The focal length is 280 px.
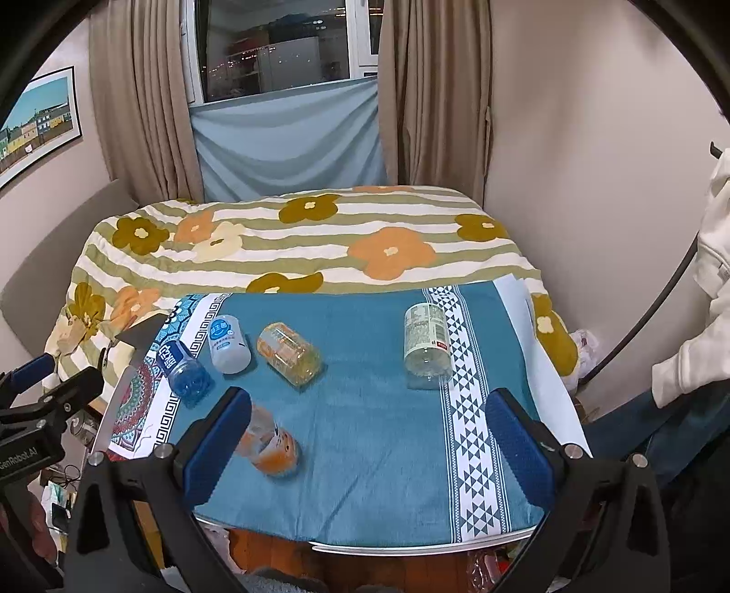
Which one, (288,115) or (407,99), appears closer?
(407,99)

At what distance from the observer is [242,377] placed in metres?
0.39

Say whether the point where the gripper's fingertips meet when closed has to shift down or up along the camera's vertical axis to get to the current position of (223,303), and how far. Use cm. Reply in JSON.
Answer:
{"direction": "up", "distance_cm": 5.2}

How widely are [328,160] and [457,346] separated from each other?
4.653ft

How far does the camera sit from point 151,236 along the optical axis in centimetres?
101.9

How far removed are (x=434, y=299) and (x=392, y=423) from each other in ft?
0.79

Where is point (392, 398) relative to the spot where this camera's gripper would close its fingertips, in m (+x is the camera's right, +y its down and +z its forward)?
(0.035, 0.079, 0.229)

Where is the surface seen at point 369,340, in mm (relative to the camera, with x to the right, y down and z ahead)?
(7, 44, 429)

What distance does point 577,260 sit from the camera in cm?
73.5

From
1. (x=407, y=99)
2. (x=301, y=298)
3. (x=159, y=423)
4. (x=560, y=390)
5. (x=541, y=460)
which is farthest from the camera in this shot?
(x=407, y=99)

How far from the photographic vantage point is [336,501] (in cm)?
26.4

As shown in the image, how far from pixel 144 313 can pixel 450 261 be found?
3.478ft

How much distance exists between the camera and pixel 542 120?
0.72m

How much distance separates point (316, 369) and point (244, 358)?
11.0cm

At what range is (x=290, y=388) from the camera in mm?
375

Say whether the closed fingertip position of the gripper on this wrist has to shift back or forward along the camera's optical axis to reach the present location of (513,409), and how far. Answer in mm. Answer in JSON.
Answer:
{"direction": "back", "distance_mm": 41}

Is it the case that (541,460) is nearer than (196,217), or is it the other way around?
(541,460)

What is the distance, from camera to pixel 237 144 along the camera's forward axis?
1.29 m

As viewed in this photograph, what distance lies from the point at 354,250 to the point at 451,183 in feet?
2.90

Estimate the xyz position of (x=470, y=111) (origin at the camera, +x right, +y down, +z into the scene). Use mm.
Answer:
(547, -1036, 1098)

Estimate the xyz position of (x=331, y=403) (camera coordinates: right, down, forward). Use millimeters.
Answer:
(-43, 122, 356)

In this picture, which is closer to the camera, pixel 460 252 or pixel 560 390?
pixel 560 390

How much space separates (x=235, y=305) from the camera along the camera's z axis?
501 mm

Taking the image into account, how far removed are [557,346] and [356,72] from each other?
60.75 inches

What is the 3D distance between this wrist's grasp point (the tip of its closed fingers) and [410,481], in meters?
0.22

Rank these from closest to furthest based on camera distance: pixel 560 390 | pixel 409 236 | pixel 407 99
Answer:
1. pixel 560 390
2. pixel 409 236
3. pixel 407 99

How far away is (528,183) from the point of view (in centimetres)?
93.9
